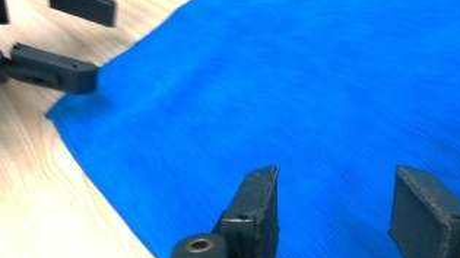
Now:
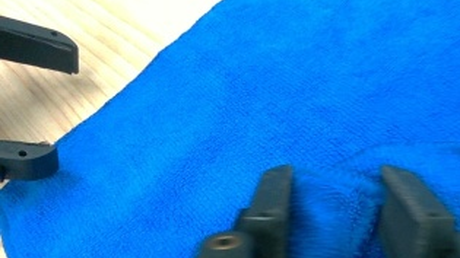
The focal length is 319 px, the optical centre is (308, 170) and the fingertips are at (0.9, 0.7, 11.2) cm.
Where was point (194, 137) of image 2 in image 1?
[206, 61]
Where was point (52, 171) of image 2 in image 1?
[93, 89]
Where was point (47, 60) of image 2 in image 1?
[92, 13]
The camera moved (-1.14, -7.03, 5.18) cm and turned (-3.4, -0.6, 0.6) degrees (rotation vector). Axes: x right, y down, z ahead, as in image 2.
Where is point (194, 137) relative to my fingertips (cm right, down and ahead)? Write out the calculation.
In image 1: (206, 61)
Lens distortion: small
Without the rotation = (206, 61) rotated by (3.4, 0.6, -0.6) degrees = (206, 41)
Shift in y = 41 − 137 = -96 px
Pixels from centre = 41 − 170 = -129 px
Depth = (focal length × move down − pixels from centre × move ahead) / shift = (319 × (-7.03) − (-129) × 5.18) / (-96) = (-2242.57 − (-668.22)) / (-96) = -1574.35 / (-96) = 16.4 cm
Right of the camera = (x − centre x) × depth / focal length = (194 − 308) × 16.4 / 319 = -5.9 cm
Down from the camera = (y − centre y) × depth / focal length = (137 − 170) × 16.4 / 319 = -1.7 cm
Offset = (right, down, depth) − fingertips = (-5.9, -1.7, 16.4) − (0.9, 0.7, 11.2) = (-6.8, -2.4, 5.2) cm
Between the fingers? no
